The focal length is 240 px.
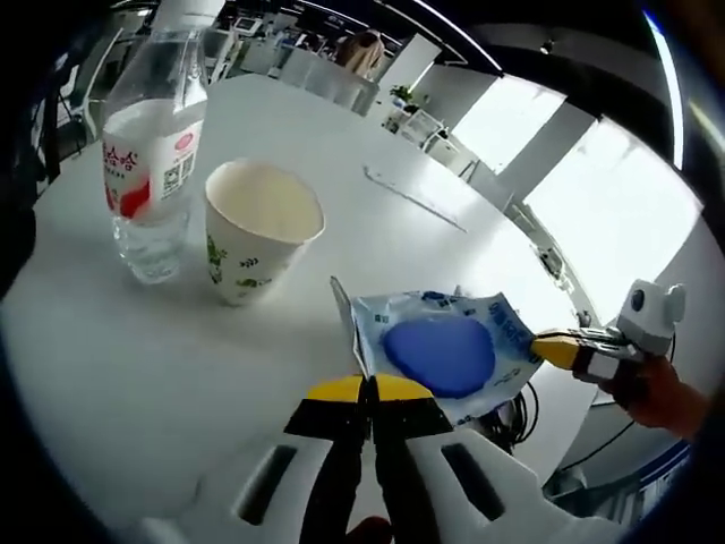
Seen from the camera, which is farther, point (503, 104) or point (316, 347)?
point (503, 104)

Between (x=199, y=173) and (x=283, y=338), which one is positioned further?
(x=199, y=173)

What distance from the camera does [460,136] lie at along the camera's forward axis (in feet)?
11.775

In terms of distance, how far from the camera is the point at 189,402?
0.305 ft

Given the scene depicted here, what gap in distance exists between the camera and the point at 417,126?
2807 mm

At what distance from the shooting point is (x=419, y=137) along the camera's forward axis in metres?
2.942

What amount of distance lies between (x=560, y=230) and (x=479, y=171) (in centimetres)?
157.6

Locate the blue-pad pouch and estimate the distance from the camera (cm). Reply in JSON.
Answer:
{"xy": [442, 354], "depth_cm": 17.6}

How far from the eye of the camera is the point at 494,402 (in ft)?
0.520

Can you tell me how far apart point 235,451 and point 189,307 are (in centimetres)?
9.7

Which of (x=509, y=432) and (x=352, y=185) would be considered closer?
(x=509, y=432)

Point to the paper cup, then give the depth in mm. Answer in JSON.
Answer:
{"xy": [258, 244], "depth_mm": 103}

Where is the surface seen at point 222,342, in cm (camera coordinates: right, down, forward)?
(-9.5, 4.7, 12.9)

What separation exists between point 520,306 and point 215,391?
0.569m

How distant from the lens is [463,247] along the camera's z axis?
0.465 metres

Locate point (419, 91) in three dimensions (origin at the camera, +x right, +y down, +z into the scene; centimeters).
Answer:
(131.3, -469.9, 491.6)

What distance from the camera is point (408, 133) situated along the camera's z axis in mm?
2882

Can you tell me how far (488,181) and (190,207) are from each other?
166.5cm

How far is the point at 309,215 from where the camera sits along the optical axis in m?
0.138
